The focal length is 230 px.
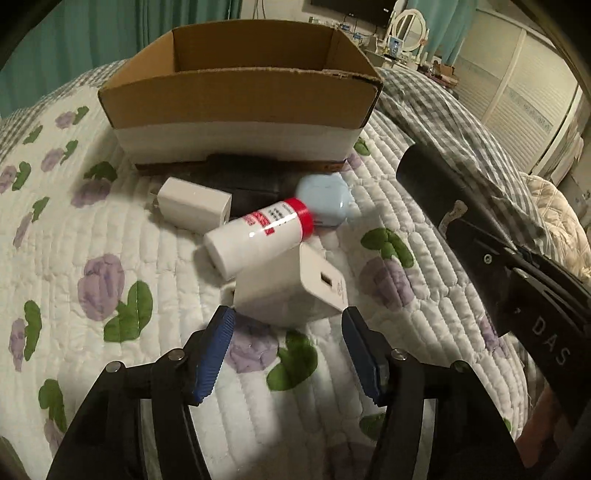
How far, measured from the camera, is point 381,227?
183 mm

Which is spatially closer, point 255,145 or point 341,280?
point 341,280

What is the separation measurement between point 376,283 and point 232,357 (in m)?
0.115

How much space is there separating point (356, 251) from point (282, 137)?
0.108 meters

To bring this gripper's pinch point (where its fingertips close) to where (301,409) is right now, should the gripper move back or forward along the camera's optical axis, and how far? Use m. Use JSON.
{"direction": "back", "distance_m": 0.024}

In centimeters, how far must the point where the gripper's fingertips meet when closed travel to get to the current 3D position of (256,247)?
4.5

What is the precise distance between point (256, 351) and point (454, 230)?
137mm

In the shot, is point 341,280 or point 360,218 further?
point 360,218

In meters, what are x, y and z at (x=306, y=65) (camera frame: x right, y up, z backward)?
(0.027, 0.261, -0.236)

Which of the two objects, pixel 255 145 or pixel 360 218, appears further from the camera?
pixel 360 218

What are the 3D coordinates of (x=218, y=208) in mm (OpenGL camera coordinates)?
(-46, 30, -145)

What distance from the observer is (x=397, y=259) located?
0.560 ft

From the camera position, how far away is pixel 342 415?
10.7cm

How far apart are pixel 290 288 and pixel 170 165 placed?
0.164 m

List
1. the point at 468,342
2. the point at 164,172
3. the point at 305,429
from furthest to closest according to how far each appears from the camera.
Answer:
the point at 164,172 > the point at 468,342 > the point at 305,429

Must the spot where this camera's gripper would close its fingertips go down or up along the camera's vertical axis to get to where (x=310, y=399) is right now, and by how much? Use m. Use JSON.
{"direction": "down", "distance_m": 0.050}

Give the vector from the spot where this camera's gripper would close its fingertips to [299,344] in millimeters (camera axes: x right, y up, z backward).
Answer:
(8, -22, -3)

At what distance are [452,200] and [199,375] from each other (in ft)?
0.522

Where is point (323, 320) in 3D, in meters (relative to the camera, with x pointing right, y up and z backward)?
(0.024, -0.044, -0.144)

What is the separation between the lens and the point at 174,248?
0.489 ft

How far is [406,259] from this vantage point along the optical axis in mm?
169

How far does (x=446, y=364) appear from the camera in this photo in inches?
4.63

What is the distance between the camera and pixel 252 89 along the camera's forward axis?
118mm

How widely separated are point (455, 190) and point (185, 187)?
18.3 cm

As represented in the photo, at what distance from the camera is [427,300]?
150 mm

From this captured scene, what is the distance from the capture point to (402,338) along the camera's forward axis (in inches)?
5.38

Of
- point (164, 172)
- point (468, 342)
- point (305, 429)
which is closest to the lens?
point (305, 429)
